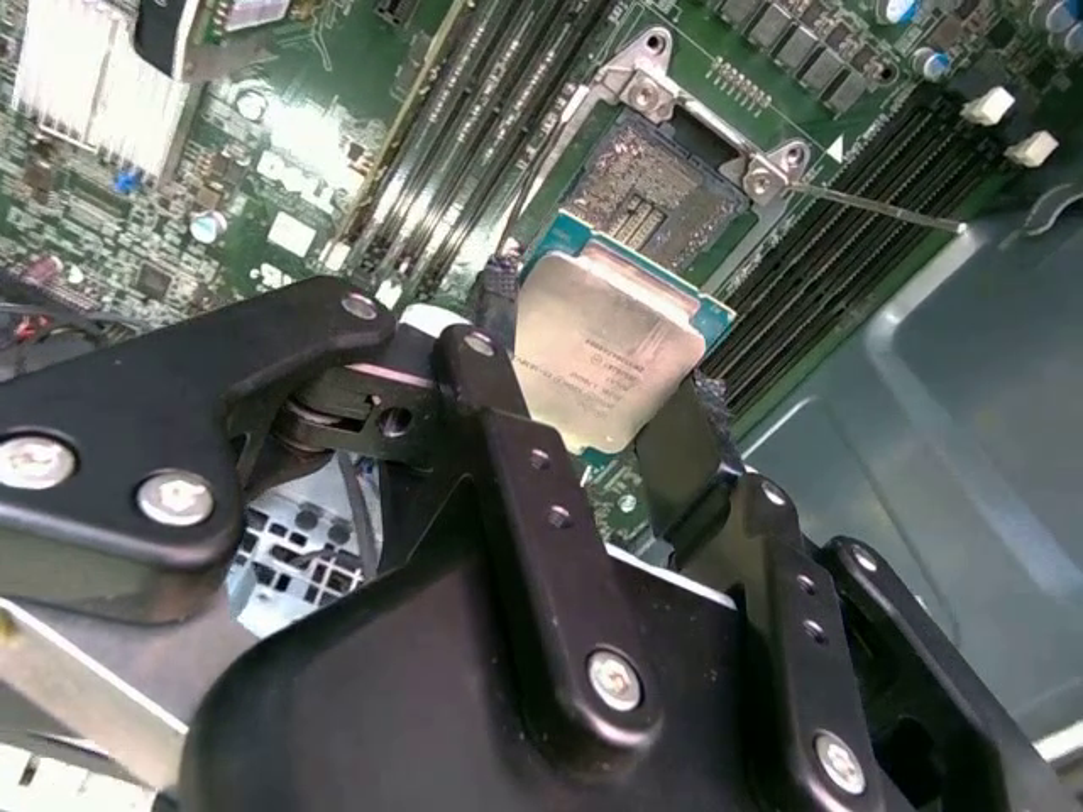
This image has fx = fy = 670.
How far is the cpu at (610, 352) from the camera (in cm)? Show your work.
Physical size ≈ 4.1 cm
Edges: (517, 295), (672, 391)
Size in the image = sqrt((672 - 517)^2 + (391 - 295)^2) = 182 px
Depth = focal length * physical size / size in the image = 670 * 4.1 / 182 = 15.1 cm
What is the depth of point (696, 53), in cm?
19.5
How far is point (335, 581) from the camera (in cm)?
31.0
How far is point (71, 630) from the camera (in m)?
0.06
